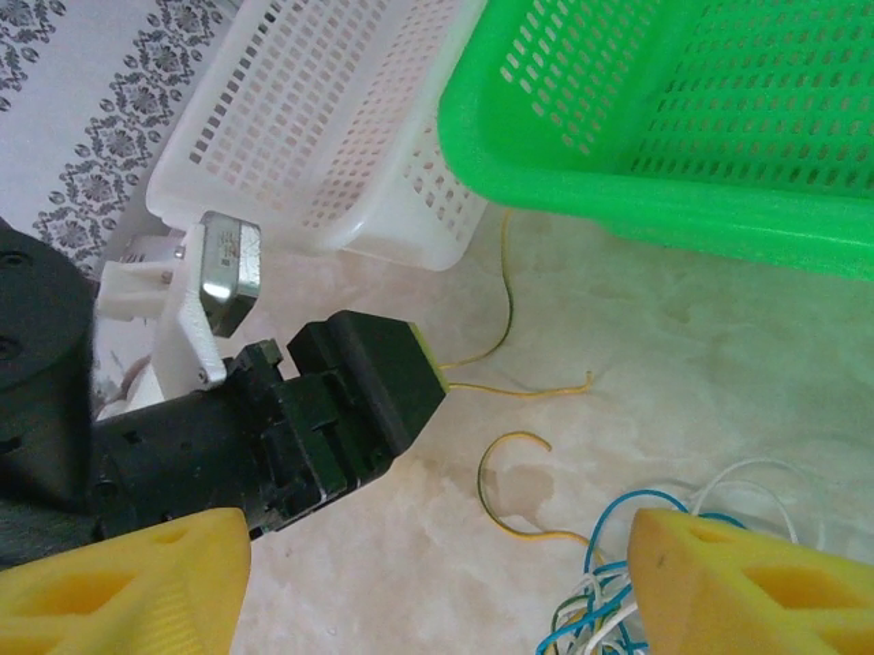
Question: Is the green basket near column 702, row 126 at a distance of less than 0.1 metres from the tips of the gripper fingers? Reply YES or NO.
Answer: NO

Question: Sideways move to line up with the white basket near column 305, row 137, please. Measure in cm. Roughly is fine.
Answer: Left: 11 centimetres

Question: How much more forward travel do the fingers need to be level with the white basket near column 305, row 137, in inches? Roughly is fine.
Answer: 16 inches

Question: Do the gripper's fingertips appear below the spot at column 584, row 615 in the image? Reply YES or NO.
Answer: NO

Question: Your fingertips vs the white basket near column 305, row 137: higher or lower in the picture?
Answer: Lower

